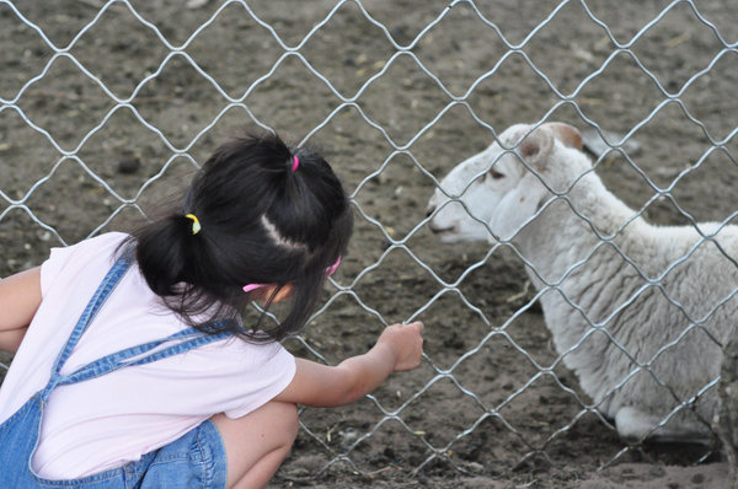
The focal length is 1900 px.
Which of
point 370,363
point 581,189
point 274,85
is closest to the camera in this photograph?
point 370,363

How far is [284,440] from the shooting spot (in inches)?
156

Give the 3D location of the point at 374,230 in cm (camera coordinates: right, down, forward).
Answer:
(2, -6, 756)

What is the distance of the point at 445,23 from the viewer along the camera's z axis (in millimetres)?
10805

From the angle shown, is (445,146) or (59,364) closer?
(59,364)

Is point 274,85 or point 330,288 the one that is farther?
point 274,85

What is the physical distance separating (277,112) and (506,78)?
5.02ft

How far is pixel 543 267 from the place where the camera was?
6598 millimetres

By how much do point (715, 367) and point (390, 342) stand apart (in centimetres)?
187

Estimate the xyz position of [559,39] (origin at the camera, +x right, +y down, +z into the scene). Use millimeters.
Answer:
(1070, -1153, 10719)

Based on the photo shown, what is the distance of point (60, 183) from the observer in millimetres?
7691

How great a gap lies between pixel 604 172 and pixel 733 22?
3139 millimetres

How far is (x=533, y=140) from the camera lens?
616 cm

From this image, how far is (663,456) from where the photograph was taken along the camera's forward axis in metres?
5.81

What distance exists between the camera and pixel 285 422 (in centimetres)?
390

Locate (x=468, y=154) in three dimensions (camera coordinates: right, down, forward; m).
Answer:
(0.44, -0.41, 8.55)

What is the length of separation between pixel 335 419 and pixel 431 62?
4.71 metres

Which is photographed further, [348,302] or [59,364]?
[348,302]

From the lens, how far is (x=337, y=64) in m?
9.83

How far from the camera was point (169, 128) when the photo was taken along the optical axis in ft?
28.2

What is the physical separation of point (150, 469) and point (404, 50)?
119 centimetres

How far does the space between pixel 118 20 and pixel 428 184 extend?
290 cm

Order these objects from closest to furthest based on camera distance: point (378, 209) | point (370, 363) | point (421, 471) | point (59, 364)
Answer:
point (59, 364) → point (370, 363) → point (421, 471) → point (378, 209)
